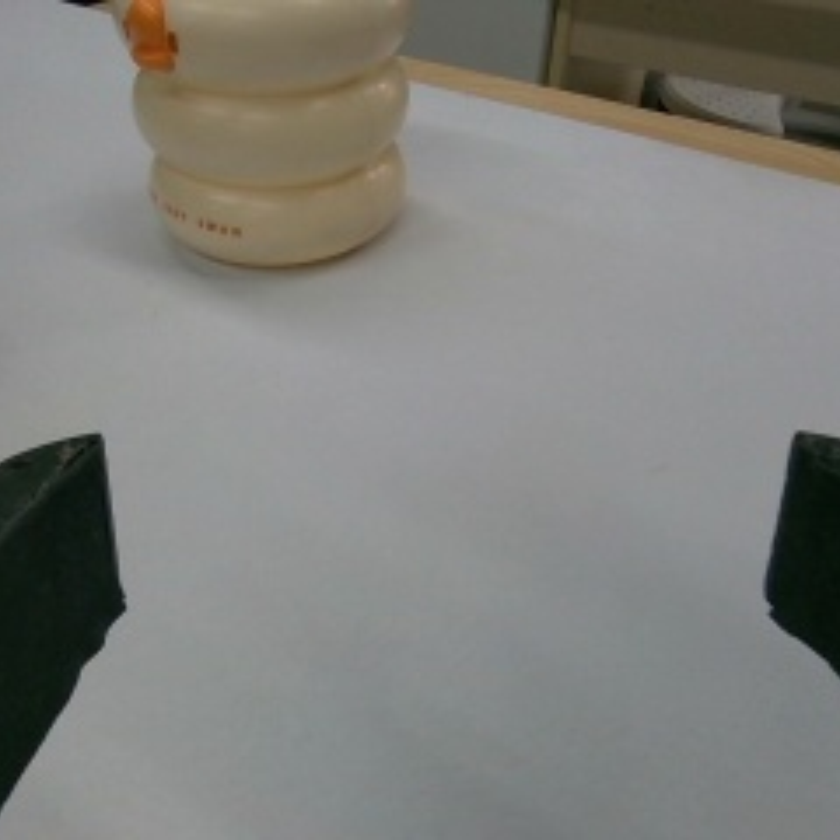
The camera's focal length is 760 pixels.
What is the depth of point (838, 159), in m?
0.412
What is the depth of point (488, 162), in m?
0.362
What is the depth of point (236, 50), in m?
0.231
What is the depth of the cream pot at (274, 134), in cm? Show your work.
Real span ≈ 9.0 cm
Edge pixels: (141, 133), (397, 133)
Span in pixels = 397 - 141 = 256 px
Distance = focal length · real span / span in pixels = 760 · 9.0 / 256 = 26.7 cm
